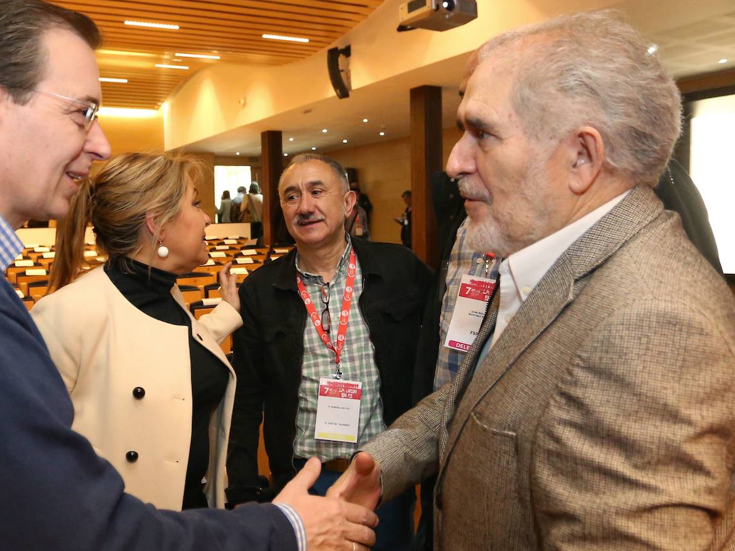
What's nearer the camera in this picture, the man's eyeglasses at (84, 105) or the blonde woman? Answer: the man's eyeglasses
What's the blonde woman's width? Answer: 0.40 m
